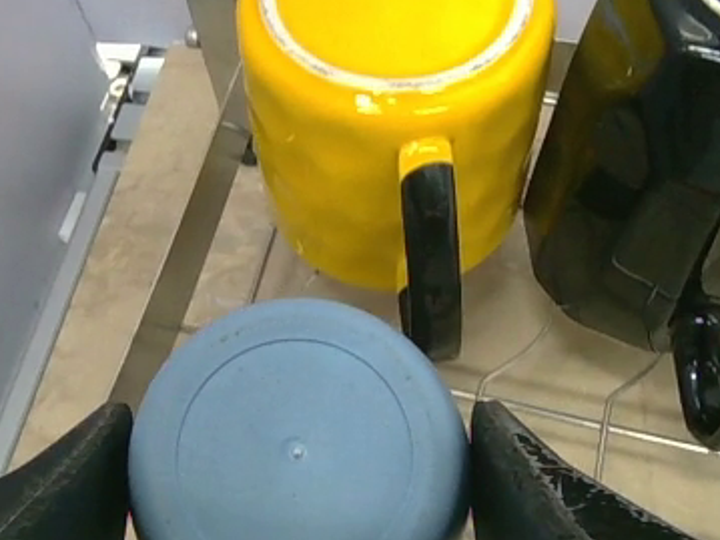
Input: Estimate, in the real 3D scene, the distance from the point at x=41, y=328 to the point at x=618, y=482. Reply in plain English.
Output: Somewhere around 242mm.
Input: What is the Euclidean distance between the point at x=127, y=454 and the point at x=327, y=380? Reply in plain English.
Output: Roughly 36mm in a straight line.
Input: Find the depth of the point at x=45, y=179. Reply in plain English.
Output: The depth is 349mm.
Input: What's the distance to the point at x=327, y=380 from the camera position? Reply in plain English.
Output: Roughly 127mm.
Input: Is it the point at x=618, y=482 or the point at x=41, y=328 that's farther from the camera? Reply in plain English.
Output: It would be the point at x=41, y=328.
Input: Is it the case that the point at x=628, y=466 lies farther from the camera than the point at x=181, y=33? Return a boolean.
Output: false
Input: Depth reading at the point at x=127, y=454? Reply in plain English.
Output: Roughly 130mm from the viewpoint.
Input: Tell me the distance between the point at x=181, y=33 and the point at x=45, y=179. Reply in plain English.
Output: roughly 99mm
